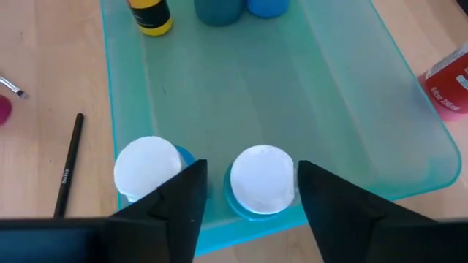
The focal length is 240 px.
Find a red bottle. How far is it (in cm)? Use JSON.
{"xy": [447, 83], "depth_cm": 18.1}
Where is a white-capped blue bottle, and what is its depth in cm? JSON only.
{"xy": [261, 182], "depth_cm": 9.2}
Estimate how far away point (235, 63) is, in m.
0.225
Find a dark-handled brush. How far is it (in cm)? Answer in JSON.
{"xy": [69, 164], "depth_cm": 19.2}
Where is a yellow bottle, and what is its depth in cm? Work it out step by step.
Location: (150, 17)
Endpoints: (134, 18), (171, 18)
Size in pixels = 171 - 134 = 37 px
Actual size ≈ 3.4 cm
Distance = focal length * actual size / size in pixels = 240 * 3.4 / 37 = 22.1 cm
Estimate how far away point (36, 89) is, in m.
0.218
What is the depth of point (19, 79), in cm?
22.1
